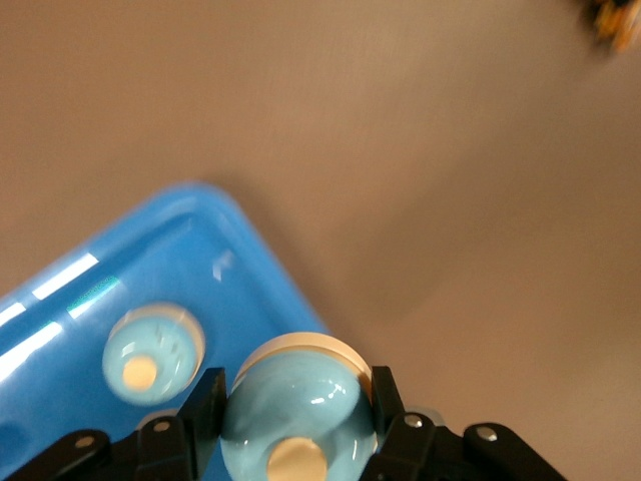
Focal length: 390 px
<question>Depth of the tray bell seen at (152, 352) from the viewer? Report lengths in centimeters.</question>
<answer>23.6cm</answer>
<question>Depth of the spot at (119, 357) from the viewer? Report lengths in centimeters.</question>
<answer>23.2cm</answer>
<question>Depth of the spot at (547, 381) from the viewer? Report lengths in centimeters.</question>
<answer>32.4cm</answer>
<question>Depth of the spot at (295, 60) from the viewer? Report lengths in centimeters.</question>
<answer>27.2cm</answer>
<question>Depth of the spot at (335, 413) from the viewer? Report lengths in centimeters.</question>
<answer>13.4cm</answer>
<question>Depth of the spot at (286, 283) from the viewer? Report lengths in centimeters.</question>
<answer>25.6cm</answer>
